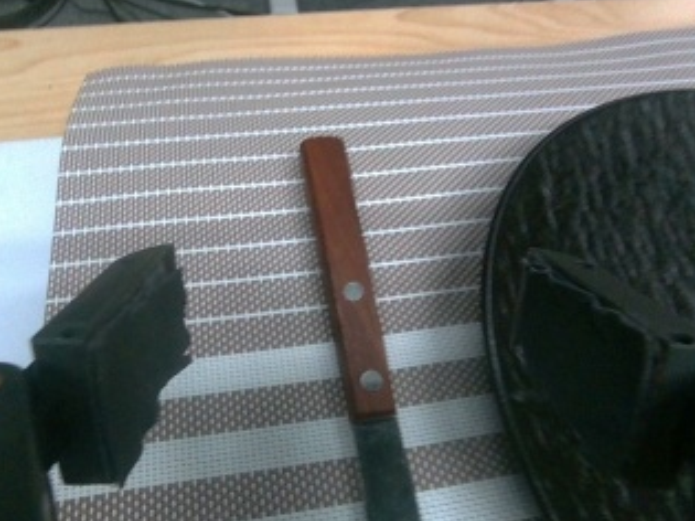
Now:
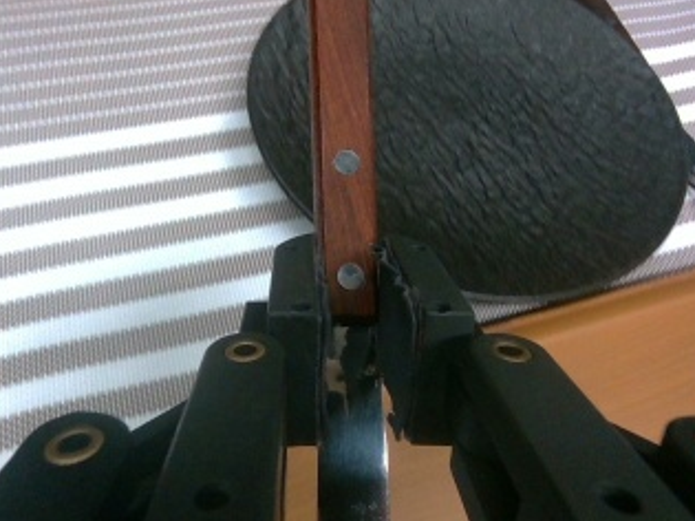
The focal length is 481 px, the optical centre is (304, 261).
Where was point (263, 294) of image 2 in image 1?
out of view
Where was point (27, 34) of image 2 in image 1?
[126, 167]
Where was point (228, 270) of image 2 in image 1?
out of view
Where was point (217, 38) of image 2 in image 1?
[395, 191]
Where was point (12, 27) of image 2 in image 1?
[106, 156]
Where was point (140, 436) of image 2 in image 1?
on the gripper
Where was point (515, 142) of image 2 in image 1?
out of view
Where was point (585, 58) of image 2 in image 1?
out of view
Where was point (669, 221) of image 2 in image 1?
out of view
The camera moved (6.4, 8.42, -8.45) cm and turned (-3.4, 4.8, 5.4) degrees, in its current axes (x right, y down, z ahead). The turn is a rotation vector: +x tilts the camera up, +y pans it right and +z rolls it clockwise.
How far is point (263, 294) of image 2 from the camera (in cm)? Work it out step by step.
In image 1: out of view, so can't triangulate
Depth by eye ≈ 20.0 cm
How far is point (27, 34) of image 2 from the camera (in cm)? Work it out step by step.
In image 1: (126, 167)
Lens distortion: small
Corrected for the turn = (126, 167) rotated by (3.4, -4.8, -5.4) degrees = (66, 153)
Parallax in y = 153 - 34 = 119 px
Pixels from centre = 153 - 261 = -108 px
Depth = (focal length * move down - pixels from centre * move ahead) / parallax = (481 * 8.42 - (-108) * (-8.45)) / 119 = (4050.02 - 912.6) / 119 = 3137.42 / 119 = 26.4 cm
